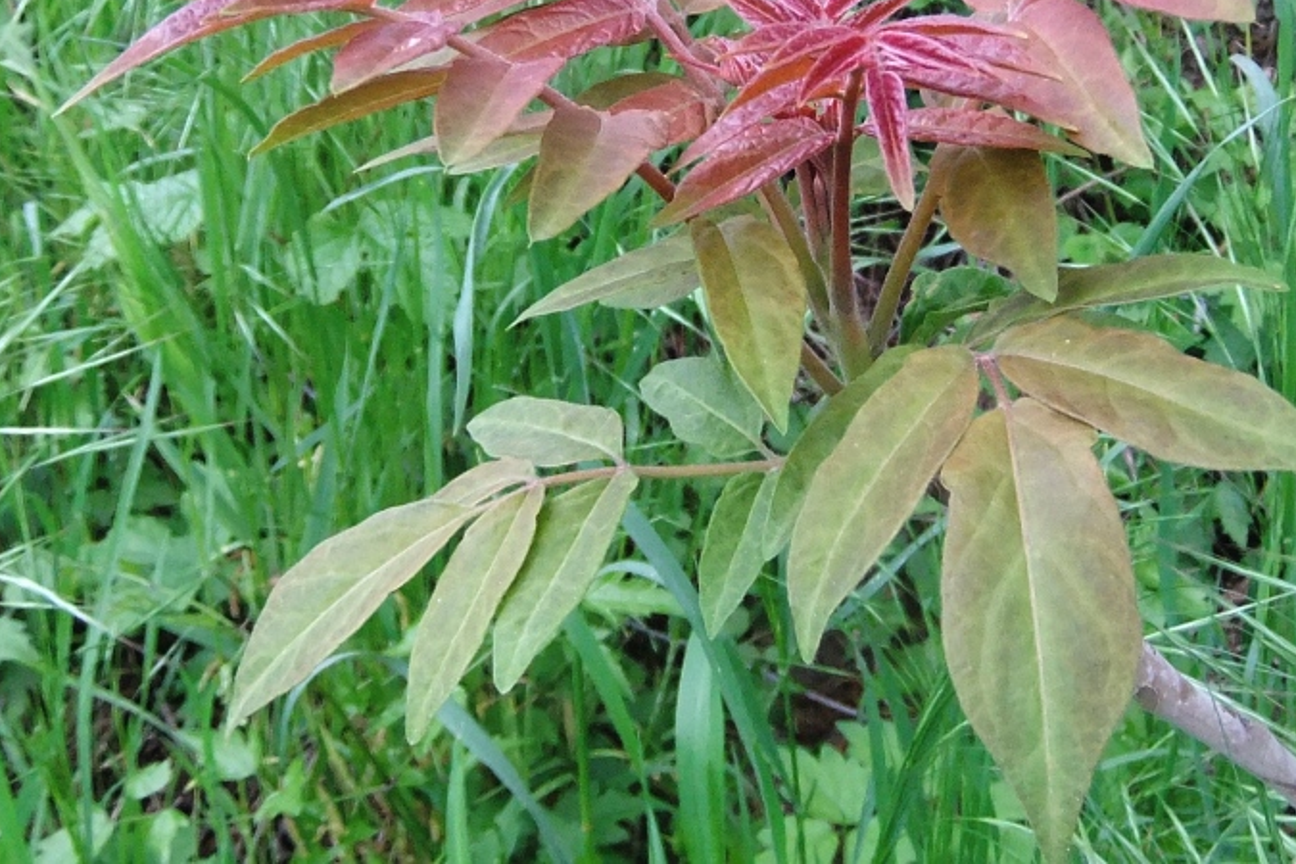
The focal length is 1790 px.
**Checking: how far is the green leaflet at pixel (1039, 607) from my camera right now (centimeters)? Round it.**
roughly 35 centimeters

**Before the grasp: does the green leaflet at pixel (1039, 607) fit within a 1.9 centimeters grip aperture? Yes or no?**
no

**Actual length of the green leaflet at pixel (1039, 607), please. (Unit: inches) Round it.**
roughly 4 inches

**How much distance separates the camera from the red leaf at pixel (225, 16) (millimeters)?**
roughly 392 millimeters

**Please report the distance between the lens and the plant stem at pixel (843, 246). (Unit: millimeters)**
roughly 431 millimeters

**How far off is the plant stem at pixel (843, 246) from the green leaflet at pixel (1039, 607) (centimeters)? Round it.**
roughly 11 centimeters

